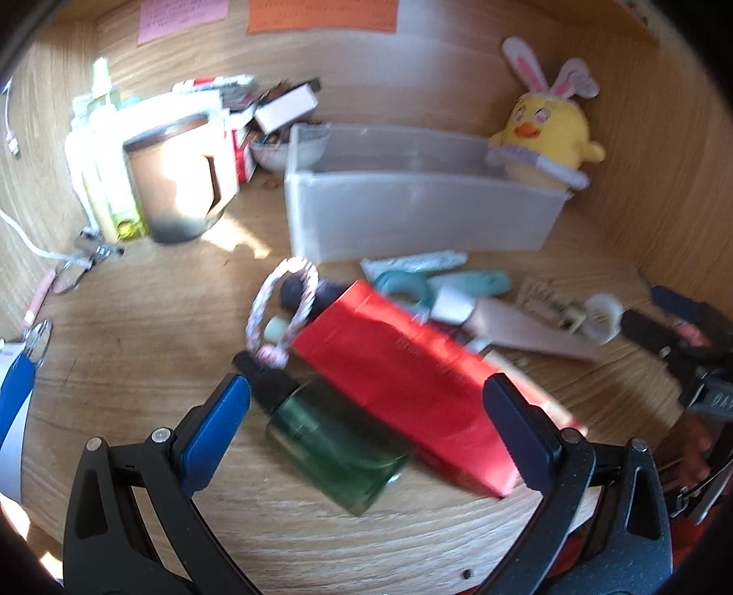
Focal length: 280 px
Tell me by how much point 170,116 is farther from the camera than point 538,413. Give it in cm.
Point 170,116 is 11.6 centimetres farther back.
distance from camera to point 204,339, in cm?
The camera is 16.2 centimetres from point 204,339.
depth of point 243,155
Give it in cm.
28.0 centimetres.
